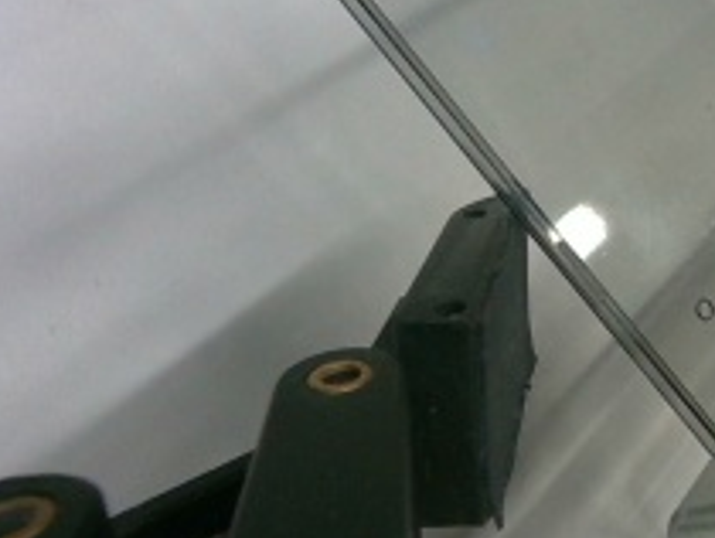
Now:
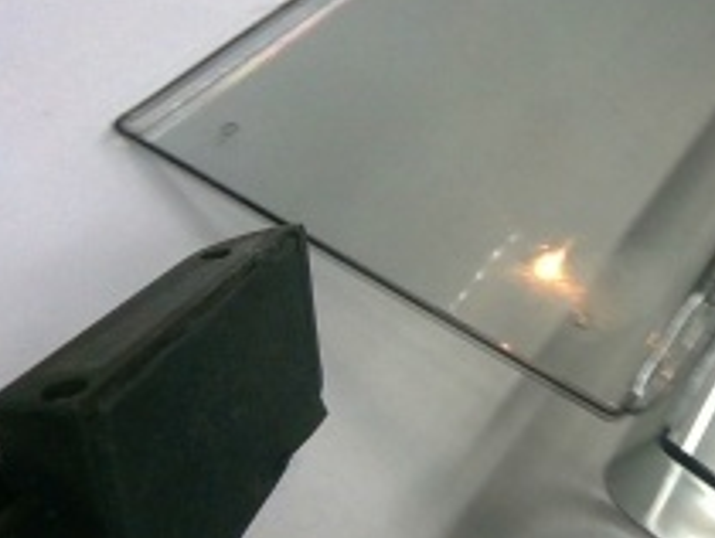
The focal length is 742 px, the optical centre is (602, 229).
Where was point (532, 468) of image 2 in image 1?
[586, 499]
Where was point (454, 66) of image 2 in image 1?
[540, 24]
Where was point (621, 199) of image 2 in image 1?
[705, 202]
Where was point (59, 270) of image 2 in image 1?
[62, 188]
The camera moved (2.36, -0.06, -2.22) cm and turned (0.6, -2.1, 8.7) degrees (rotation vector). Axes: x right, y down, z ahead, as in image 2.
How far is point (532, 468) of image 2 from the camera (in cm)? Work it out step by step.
Same point in image 1: (586, 499)
Lens distortion: small
With the camera's turn undone = (586, 499) rotated by (-0.6, 2.1, -8.7) degrees = (655, 505)
Shift in x = 655 - 532 = 123 px
Pixels from centre = 655 - 602 = 53 px
Depth = (focal length * move right - pixels from centre * move ahead) / shift = (742 * 2.36 - 53 * (-2.22)) / 123 = (1751.12 - (-117.66)) / 123 = 1868.78 / 123 = 15.2 cm
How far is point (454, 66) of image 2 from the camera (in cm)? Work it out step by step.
Same point in image 1: (540, 24)
Lens distortion: small
With the camera's turn undone = (540, 24) rotated by (-0.6, 2.1, -8.7) degrees = (538, 43)
Shift in x = 538 - 454 = 84 px
Pixels from centre = 538 - 602 = -64 px
Depth = (focal length * move right - pixels from centre * move ahead) / shift = (742 * 2.36 - (-64) * (-2.22)) / 84 = (1751.12 - 142.08) / 84 = 1609.04 / 84 = 19.2 cm
